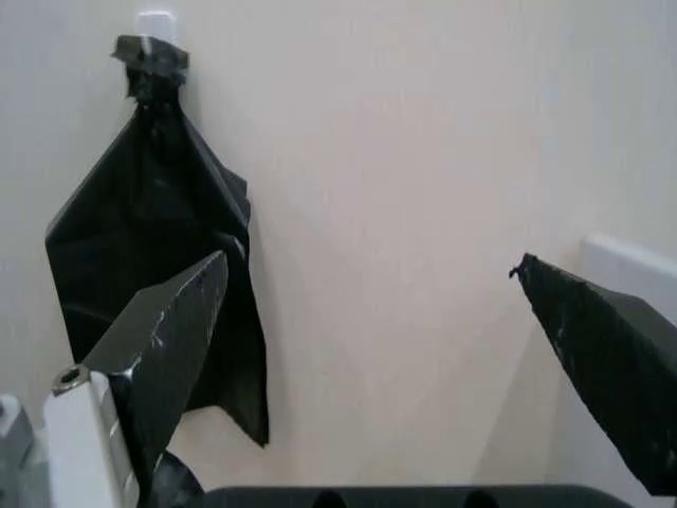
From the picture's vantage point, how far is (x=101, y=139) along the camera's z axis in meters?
0.47

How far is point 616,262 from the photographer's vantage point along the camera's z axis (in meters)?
0.46

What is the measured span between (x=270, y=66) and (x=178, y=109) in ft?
0.41

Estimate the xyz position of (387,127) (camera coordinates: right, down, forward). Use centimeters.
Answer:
(7.5, -13.2, 47.2)

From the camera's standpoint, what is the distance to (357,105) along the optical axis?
0.47m

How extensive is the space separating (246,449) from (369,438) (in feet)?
0.69

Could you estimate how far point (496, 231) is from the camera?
20.03 inches

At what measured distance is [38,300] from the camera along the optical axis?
1.684ft

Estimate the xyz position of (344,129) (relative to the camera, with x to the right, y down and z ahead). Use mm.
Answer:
(15, -130, 472)

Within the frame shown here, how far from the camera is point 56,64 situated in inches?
17.45

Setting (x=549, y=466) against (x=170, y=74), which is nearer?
(x=170, y=74)

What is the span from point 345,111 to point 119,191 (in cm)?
31.3

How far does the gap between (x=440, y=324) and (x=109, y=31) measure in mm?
557

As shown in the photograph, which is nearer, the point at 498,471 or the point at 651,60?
the point at 651,60

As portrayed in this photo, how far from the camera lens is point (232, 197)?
0.42m

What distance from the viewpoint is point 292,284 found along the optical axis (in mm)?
520

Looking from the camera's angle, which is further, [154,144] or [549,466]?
[549,466]

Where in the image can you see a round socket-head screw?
(70, 375)
